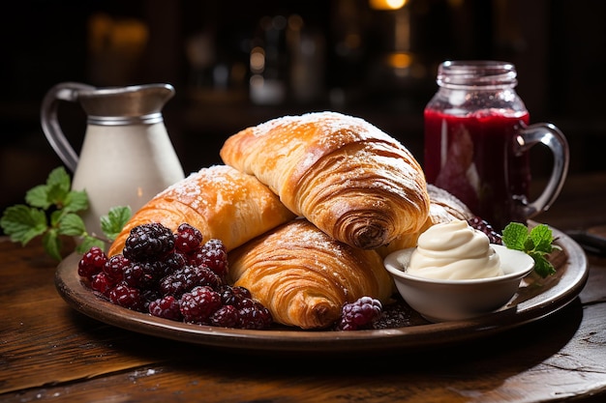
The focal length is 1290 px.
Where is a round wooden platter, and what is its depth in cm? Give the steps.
Position in the image: (357, 340)
Opposite edges: (71, 305), (578, 294)
Size in the image = sqrt((578 - 71)^2 + (305 - 294)^2) = 507 px
Physical size: about 28.7 cm
Distance from the camera = focal length * physical size / size in the image = 1290 * 28.7 / 507 = 73.0 cm
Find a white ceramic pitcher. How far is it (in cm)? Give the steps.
Position in the image: (114, 144)
Opposite edges: (83, 84), (141, 204)
Size in the image = sqrt((141 - 83)^2 + (204 - 84)^2) = 133 px
Physical size: about 9.9 cm
Distance from the camera = focal length * physical size / size in the image = 1290 * 9.9 / 133 = 96.0 cm
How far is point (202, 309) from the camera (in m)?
0.740
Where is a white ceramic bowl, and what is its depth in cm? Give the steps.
Position in the image: (460, 291)
Opposite edges: (400, 291), (531, 270)
Size in the image = sqrt((531 - 400)^2 + (291 - 270)^2) = 133 px
Physical size: about 7.7 cm
Distance from the camera = focal length * physical size / size in the image = 1290 * 7.7 / 133 = 74.7 cm
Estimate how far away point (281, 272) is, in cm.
77.8
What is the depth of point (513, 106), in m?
0.972
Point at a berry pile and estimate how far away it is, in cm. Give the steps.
Position in the image: (174, 279)
Opposite edges: (87, 252), (269, 312)
Size in the image = sqrt((269 - 87)^2 + (312 - 252)^2) = 192 px
Physical size: about 11.5 cm
Distance from the camera = focal length * physical size / size in the image = 1290 * 11.5 / 192 = 77.3 cm
